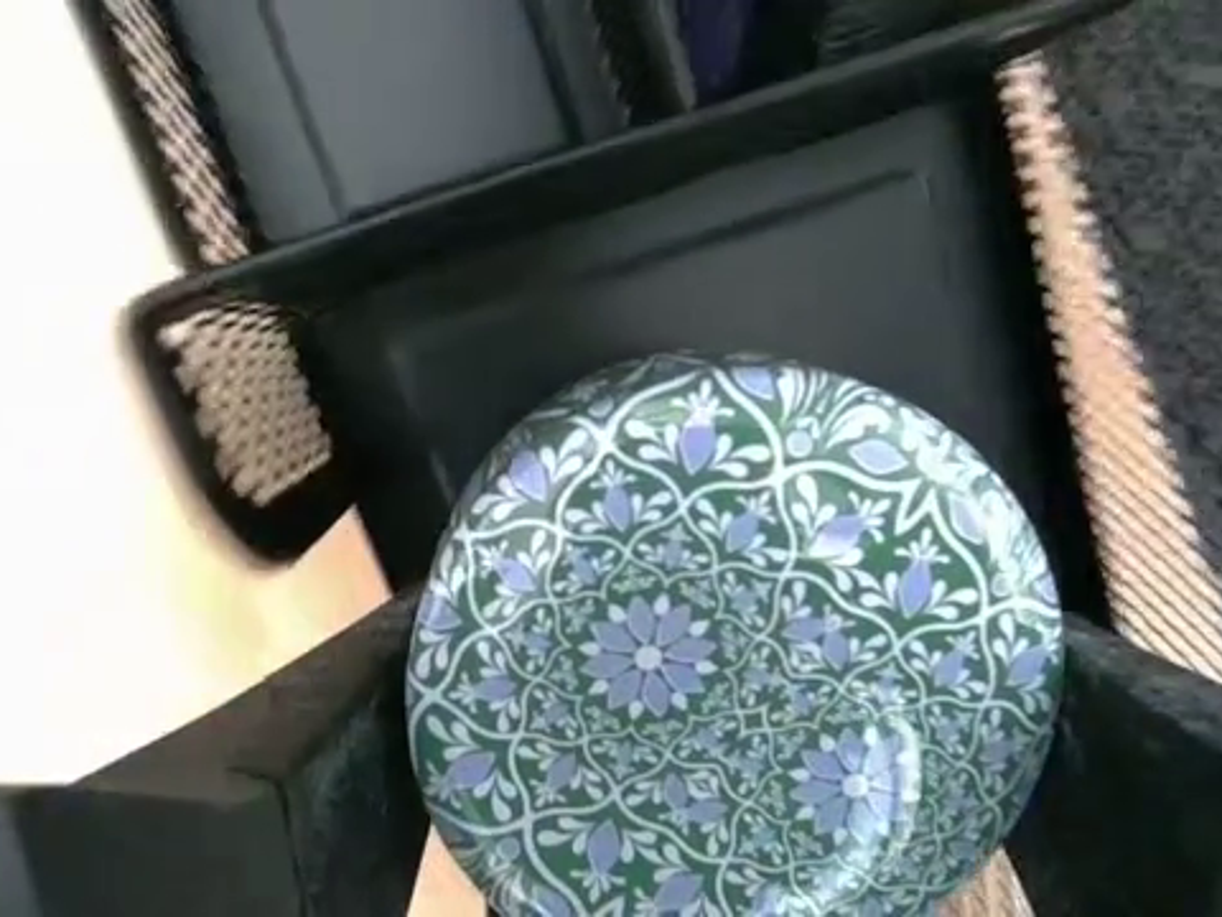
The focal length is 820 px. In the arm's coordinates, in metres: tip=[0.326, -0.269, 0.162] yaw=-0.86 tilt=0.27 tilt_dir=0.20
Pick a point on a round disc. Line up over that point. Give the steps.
Round disc: pixel (729, 635)
Going straight down, the gripper lands at: (697, 601)
Error right in the picture ≈ -0.003 m
Error up in the picture ≈ 0.005 m, after correcting for the viewing angle (in raw pixels, the point is below the landing spot)
Picture right, in the arm's axes = (cos(yaw), sin(yaw)) = (cos(-0.86), sin(-0.86)) = (0.652, -0.758)
Picture up, in the arm's axes = (-sin(yaw), cos(yaw)) = (0.758, 0.652)
Move = error right · picture right + error up · picture up = -0.003 · (0.652, -0.758) + 0.005 · (0.758, 0.652) = (0.002, 0.006) m
Target = tip + move = (0.326, -0.269) + (0.002, 0.006) = (0.328, -0.263) m
Length of the move = √(0.002² + 0.006²) = 0.006 m
Lined up before the move (within 0.02 m)? 0.006 < 0.02, so yes
